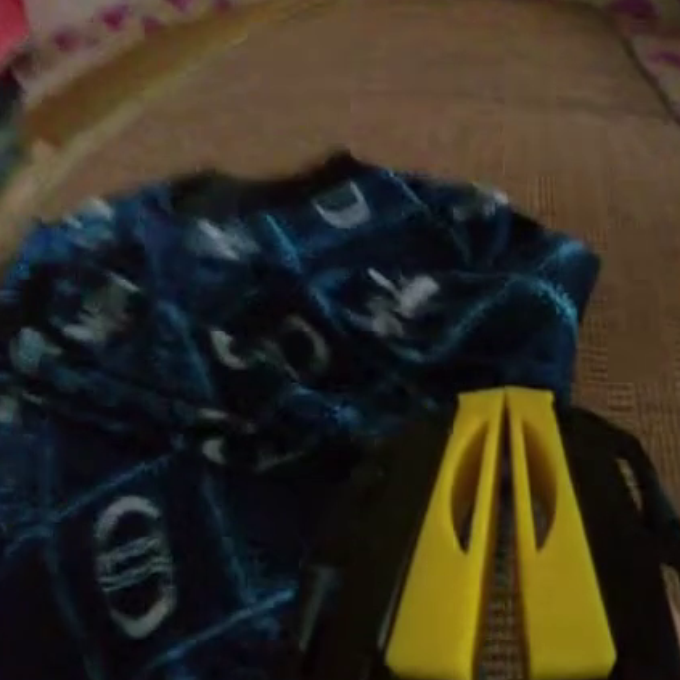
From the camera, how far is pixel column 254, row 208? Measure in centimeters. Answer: 48.1 centimeters
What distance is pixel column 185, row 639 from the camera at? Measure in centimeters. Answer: 22.0 centimeters
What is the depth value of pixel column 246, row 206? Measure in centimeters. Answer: 48.7 centimeters
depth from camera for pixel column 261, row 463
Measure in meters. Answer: 0.286 meters
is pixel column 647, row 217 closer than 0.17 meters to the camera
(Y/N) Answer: N
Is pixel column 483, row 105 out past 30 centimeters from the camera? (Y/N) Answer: Y
